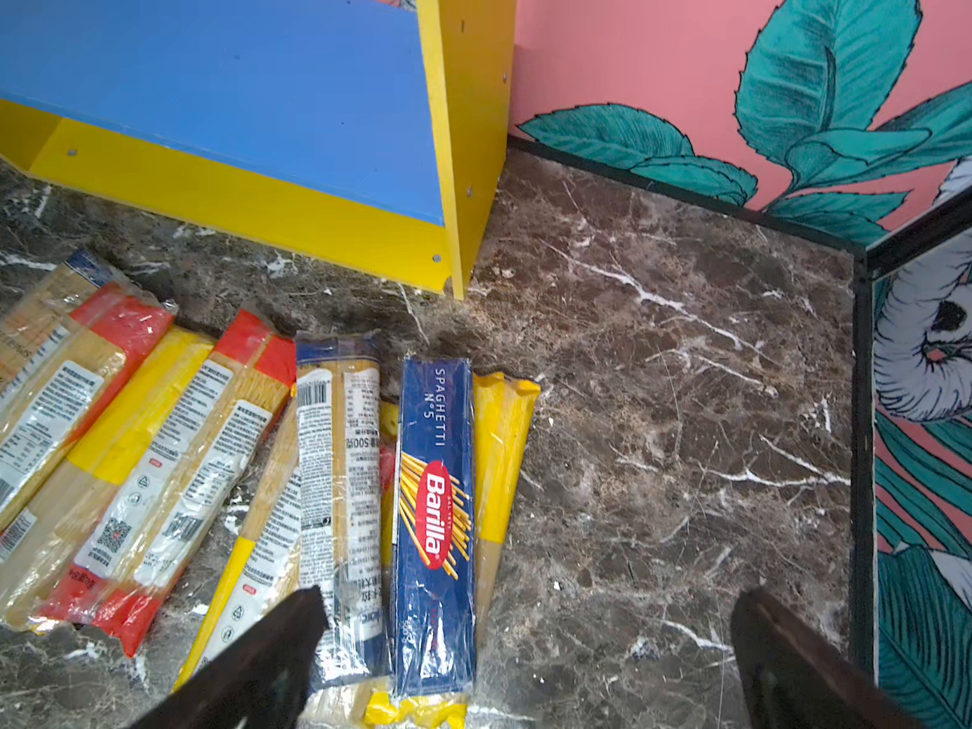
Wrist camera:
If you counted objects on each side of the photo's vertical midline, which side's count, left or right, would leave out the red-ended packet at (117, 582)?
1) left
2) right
2)
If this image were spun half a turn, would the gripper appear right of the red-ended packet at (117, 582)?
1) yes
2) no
2)
